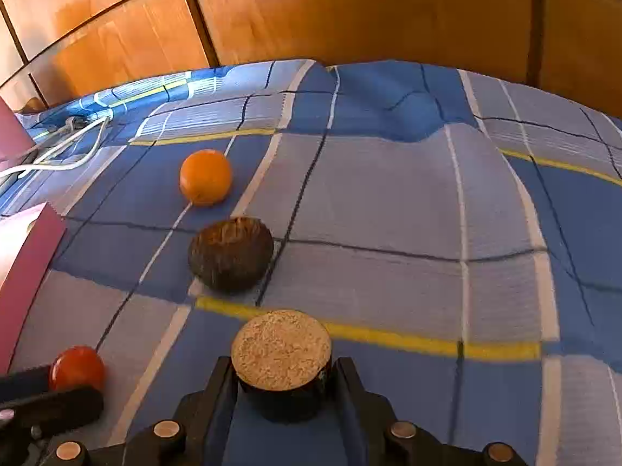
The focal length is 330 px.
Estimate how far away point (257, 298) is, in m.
0.162
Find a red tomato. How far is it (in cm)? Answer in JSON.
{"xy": [78, 364], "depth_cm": 12.9}
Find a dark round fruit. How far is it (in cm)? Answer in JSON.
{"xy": [229, 254], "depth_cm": 15.7}
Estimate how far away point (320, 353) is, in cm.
11.0
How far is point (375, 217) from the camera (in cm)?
17.7
